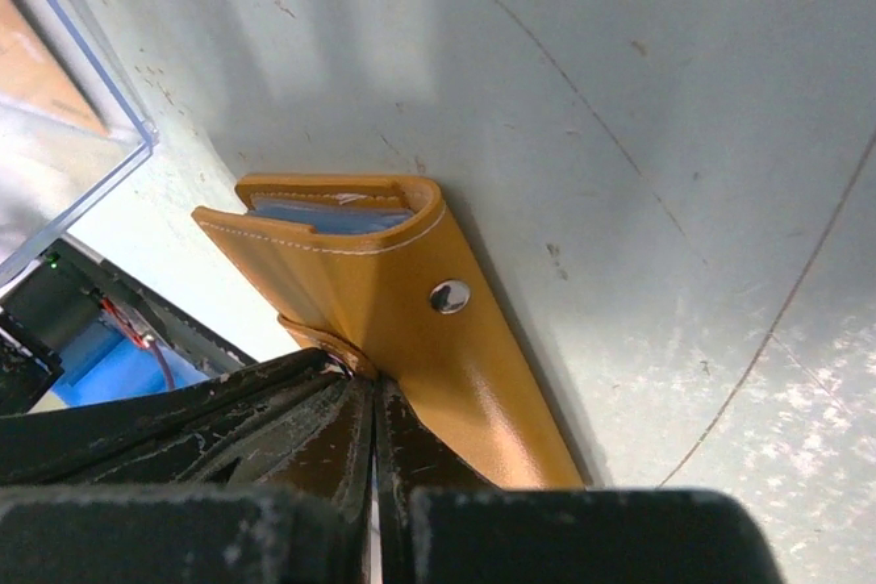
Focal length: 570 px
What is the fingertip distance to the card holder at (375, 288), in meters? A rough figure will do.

Around 0.05 m to the card holder at (375, 288).

